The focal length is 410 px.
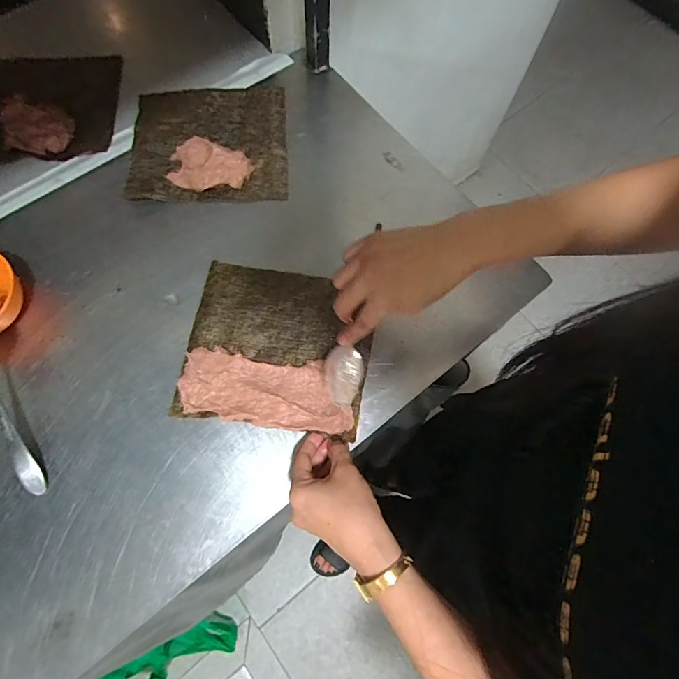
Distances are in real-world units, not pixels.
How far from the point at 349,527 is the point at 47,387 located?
34.9 centimetres

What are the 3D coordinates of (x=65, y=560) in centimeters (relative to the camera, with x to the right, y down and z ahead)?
(-25.8, 20.8, 38.6)

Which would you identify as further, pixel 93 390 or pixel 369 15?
pixel 369 15

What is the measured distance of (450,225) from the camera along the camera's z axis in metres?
0.338

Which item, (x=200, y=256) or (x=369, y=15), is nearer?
(x=200, y=256)

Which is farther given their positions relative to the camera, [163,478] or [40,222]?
[40,222]

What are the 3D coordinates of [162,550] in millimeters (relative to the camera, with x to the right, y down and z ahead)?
(-169, 202, 393)

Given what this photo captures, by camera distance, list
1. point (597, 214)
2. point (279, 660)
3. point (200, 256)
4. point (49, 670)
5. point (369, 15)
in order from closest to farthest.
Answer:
point (597, 214)
point (49, 670)
point (200, 256)
point (369, 15)
point (279, 660)

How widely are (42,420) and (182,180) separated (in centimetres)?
32.1

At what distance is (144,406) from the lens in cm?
43.3

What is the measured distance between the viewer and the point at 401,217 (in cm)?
52.4

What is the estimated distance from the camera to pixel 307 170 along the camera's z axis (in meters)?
0.541

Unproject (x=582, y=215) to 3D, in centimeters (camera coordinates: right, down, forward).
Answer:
(18.8, -9.6, 31.8)

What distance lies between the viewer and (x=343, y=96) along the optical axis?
0.583 m

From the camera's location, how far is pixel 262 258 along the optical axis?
49.8 cm

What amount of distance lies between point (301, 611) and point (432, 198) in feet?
3.579

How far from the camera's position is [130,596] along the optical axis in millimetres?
378

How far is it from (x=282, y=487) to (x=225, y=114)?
491 millimetres

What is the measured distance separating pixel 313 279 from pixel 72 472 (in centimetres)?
32.1

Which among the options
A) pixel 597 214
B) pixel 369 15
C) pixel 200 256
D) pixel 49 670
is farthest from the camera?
pixel 369 15

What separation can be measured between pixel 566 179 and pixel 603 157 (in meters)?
0.199

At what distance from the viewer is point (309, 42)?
58.2 centimetres

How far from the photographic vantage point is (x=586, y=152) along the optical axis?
152.1 cm
